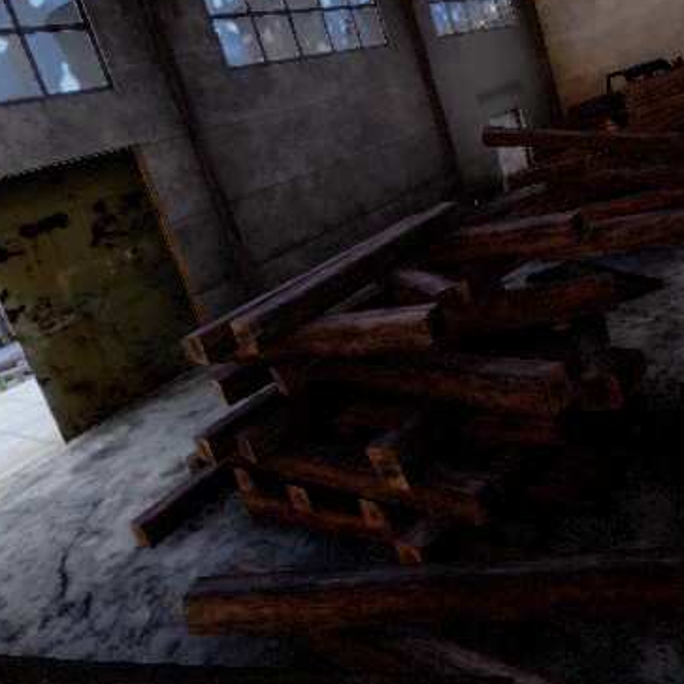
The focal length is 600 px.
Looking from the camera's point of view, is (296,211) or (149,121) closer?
(149,121)

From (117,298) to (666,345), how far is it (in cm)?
773

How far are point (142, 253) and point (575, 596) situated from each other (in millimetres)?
8540

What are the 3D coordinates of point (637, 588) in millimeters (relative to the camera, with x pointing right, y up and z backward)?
(1479, -1210, -3189)

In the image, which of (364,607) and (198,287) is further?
(198,287)

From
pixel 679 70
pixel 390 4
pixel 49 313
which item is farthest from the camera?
pixel 390 4

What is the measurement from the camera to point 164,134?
999 centimetres

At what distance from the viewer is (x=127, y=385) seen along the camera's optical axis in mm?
9754

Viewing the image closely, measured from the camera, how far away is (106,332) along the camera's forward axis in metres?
9.50

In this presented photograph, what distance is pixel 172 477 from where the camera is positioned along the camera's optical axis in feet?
22.2

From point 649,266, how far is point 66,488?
25.9 ft

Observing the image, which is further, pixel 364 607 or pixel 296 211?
pixel 296 211

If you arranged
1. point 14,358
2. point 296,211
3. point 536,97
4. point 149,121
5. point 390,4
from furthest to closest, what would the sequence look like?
point 536,97 > point 14,358 > point 390,4 > point 296,211 > point 149,121

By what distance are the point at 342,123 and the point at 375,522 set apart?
35.7 feet

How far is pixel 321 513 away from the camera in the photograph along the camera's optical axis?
4813mm

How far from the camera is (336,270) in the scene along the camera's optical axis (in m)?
4.69

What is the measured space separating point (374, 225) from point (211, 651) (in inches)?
434

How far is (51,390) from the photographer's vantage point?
8.91 m

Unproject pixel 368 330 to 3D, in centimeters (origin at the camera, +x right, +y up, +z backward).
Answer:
(17, 10, -405)

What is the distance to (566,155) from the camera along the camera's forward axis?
455 inches

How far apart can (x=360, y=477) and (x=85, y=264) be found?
22.4 ft

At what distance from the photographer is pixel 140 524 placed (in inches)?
218

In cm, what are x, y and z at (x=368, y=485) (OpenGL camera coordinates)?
(18, -94, -423)
